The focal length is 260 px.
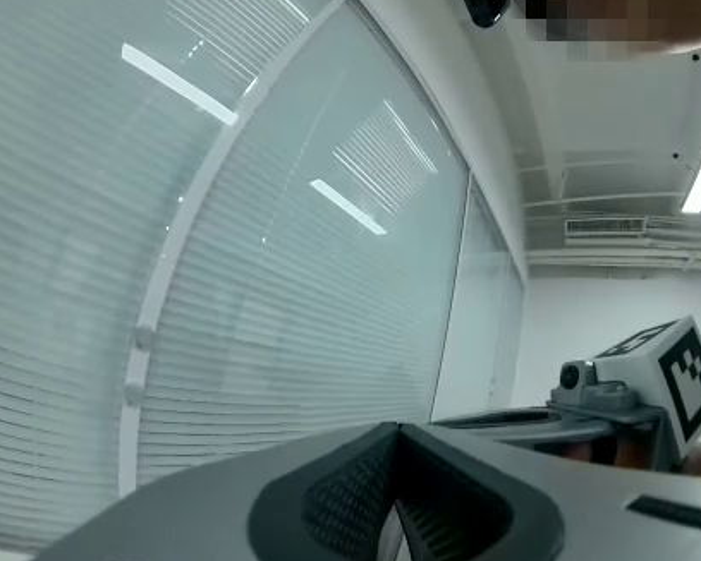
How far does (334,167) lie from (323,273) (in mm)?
287

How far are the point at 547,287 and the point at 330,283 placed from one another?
3301mm

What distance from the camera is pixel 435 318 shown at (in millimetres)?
1042

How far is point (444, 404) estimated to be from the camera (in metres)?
1.110

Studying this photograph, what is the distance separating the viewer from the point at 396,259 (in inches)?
33.79

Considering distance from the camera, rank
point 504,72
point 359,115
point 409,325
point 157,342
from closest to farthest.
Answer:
point 157,342 → point 359,115 → point 409,325 → point 504,72

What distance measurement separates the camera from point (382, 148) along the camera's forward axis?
32.05 inches

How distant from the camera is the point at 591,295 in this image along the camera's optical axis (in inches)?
94.25

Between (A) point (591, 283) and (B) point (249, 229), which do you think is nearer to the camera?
(B) point (249, 229)

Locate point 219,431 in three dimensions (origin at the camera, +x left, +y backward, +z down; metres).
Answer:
(0.274, -0.456, 0.294)

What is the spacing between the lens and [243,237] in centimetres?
51.8

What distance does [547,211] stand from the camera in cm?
263.8

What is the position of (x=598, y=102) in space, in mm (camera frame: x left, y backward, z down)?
(-1917, -1309, -1553)

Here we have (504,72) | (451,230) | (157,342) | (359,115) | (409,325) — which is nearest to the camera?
(157,342)

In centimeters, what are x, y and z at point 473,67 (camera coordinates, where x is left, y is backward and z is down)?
(-78.4, -142.5, -153.0)

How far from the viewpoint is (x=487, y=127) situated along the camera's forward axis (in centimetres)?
156.3

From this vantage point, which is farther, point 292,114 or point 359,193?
point 359,193

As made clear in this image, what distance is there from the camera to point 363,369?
740 mm

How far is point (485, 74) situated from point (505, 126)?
54.6cm

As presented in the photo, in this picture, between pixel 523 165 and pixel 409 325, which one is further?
pixel 523 165

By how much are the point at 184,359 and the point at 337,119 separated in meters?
0.689

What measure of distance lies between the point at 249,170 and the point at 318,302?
0.335 meters

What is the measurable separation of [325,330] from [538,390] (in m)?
2.878
